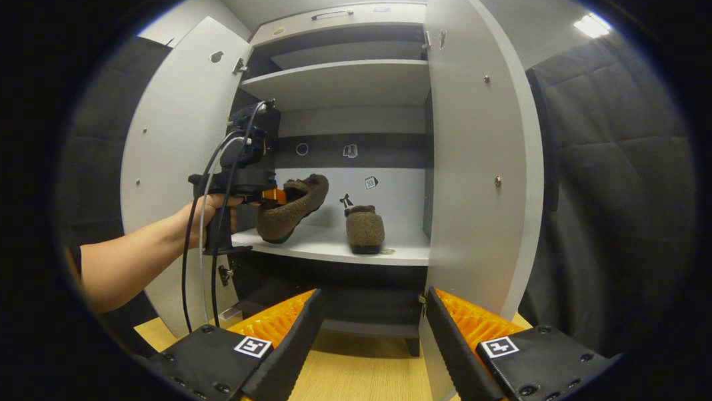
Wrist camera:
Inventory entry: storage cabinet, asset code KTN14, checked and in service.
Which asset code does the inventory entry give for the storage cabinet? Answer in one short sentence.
The asset code given is KTN14.

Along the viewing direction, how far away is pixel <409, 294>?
50.6 centimeters

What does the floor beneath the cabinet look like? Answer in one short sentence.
The floor is a light, yellowish wood colour.

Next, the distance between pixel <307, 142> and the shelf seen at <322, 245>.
39.7 centimeters

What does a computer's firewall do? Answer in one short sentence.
A firewall monitors network traffic and blocks connections that break its rules.

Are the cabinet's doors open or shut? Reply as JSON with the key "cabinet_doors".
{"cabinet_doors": "open"}

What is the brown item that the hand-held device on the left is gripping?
A shoe

